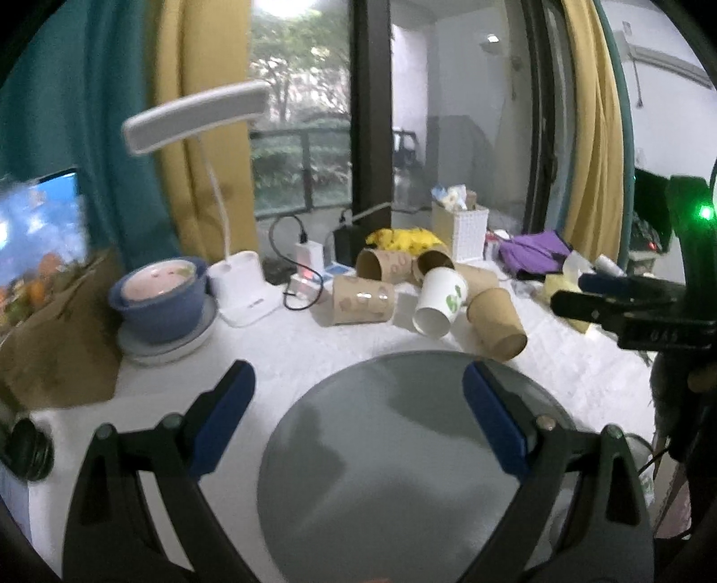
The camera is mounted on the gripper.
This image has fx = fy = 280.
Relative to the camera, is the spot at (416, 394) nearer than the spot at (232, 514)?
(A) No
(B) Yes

(A)

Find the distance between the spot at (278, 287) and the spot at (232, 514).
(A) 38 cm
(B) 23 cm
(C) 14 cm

(A)

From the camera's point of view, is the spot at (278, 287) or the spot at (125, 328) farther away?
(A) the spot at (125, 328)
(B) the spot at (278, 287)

(B)

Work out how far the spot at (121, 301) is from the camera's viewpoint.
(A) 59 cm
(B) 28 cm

(B)

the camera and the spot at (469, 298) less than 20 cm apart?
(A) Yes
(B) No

(B)

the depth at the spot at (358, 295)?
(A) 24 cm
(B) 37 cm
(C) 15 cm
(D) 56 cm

(B)

